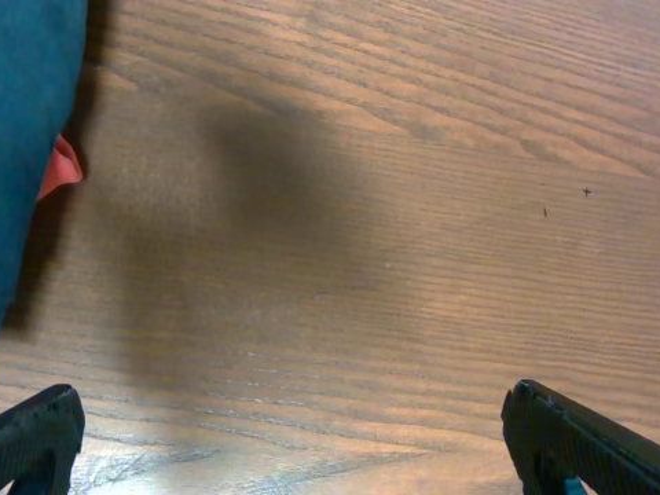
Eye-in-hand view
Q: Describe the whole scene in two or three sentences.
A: A brown wooden surface with visible grain fills most of the view, with a soft shadow across it and a couple of tiny dark marks toward the right. A dark teal, fabric-like item enters from the upper left, with a small red piece poking out from its edge. Two black gripper fingers show at the bottom left and bottom right corners.
Q: Say whether the point at (x=227, y=271) is located less than 11 cm from the camera that shot this. True or false?
A: false
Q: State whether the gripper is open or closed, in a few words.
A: The gripper is open.
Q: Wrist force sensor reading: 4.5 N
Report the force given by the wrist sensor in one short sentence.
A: The wrist force sensor reads 4.5 N.
Q: Could you tell me how far apart the small red-orange scrap seen at (x=59, y=164) and the point at (x=227, y=271) really are?
A: about 9.3 cm
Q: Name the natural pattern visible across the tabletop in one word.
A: Grain
